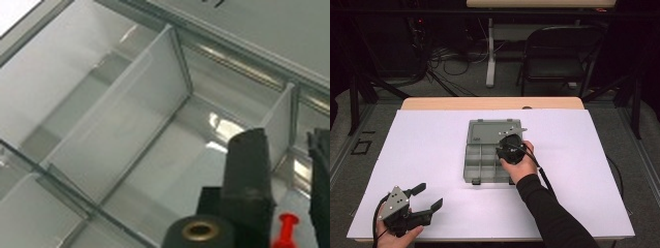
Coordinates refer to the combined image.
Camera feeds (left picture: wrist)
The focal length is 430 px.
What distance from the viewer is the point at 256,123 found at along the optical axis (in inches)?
6.66

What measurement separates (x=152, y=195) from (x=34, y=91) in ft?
0.21

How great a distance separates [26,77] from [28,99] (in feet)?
0.03

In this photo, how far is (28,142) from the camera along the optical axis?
0.19 metres

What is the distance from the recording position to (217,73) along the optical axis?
0.18m

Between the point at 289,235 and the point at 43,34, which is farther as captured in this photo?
the point at 43,34

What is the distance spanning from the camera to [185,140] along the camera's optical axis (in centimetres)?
17.3

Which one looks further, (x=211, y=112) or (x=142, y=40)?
(x=142, y=40)

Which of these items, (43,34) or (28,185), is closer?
(28,185)

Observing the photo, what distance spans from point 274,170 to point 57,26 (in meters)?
0.10

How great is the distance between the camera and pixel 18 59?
0.553ft

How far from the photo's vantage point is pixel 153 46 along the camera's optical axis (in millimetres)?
148

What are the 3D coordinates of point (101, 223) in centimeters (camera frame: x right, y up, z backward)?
(-2.2, -3.6, -16.3)

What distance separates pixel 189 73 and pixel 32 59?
0.192 feet

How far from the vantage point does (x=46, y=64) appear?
180mm

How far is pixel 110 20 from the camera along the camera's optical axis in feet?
0.62

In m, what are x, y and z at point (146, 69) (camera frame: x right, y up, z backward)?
(-0.005, 0.018, -0.149)
